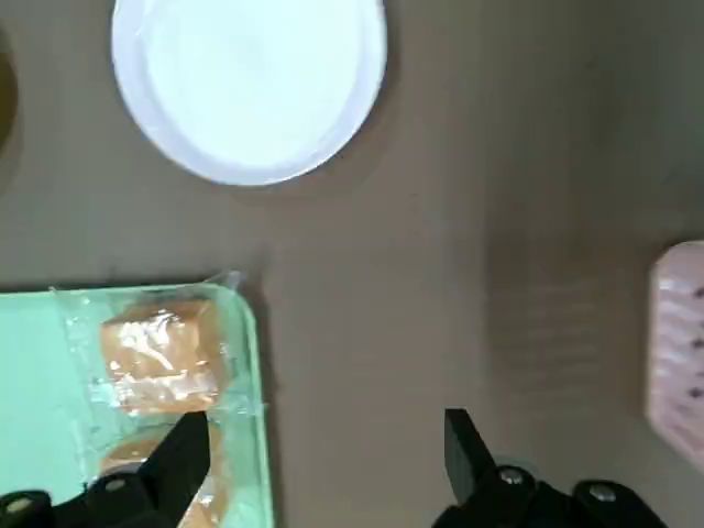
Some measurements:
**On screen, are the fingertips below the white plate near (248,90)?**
Yes.

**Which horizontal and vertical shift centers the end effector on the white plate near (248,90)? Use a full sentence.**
In the wrist camera view, aligning the jaws with the white plate takes a move of 0.07 metres left and 0.16 metres up.

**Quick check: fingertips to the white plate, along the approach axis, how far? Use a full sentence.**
Counting only the direction the gripper points, the white plate is ahead of the jaw tips by 0.17 metres.

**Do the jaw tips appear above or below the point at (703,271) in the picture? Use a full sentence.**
The jaw tips appear below the point at (703,271) in the picture.

